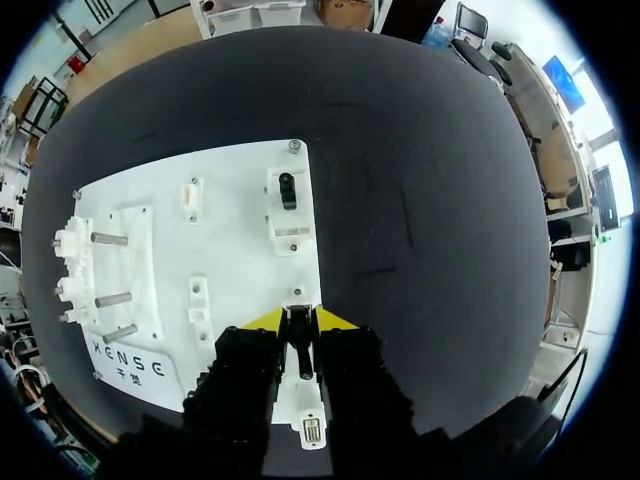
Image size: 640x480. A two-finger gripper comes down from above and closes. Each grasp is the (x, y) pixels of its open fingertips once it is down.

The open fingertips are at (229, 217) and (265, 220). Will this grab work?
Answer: No

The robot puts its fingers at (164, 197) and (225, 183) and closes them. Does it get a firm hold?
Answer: Yes

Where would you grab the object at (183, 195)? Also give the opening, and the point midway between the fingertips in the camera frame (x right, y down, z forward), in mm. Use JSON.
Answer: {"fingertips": [[175, 203], [210, 200]], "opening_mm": 33, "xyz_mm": [-91, -25, 148]}

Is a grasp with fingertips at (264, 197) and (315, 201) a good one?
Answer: Yes

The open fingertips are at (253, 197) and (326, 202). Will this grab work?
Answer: Yes

